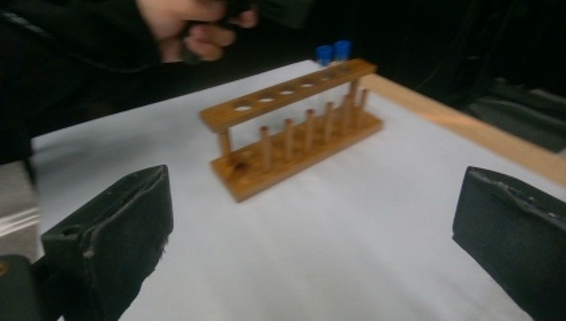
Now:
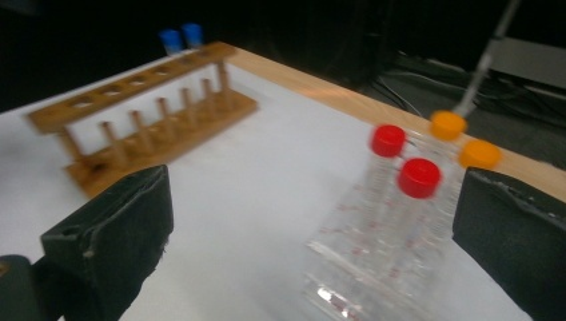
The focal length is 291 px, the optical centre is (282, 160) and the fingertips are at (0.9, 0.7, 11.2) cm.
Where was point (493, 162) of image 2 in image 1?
out of view
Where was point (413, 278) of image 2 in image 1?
out of view
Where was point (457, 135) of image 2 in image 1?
out of view
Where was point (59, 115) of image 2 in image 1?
[224, 116]
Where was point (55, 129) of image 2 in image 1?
[220, 129]
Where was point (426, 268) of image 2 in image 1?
out of view
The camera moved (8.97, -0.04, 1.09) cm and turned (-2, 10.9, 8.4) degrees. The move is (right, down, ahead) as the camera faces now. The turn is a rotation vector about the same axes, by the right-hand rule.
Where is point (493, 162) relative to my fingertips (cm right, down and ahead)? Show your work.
In image 1: out of view, so can't triangulate
Depth ≈ 16.6 cm
Right of the camera = (x - centre x) · depth / focal length = (493 - 282) · 16.6 / 291 = 12.0 cm
Down from the camera = (y - centre y) · depth / focal length = (162 - 160) · 16.6 / 291 = 0.1 cm
Offset = (right, down, depth) - fingertips = (12.0, 0.1, 16.6) - (0.9, 0.7, 11.2) = (11.1, -0.6, 5.4) cm
Between the fingers? no
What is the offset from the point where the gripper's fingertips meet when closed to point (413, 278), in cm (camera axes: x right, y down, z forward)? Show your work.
In image 1: out of view, so can't triangulate
Depth ≈ 16.7 cm
Right of the camera ≈ 7.6 cm
Down from the camera ≈ 6.9 cm
Offset = (right, down, depth) - fingertips = (7.6, 6.9, 16.7) - (0.9, 0.7, 11.2) = (6.7, 6.2, 5.5) cm
Between the fingers? no
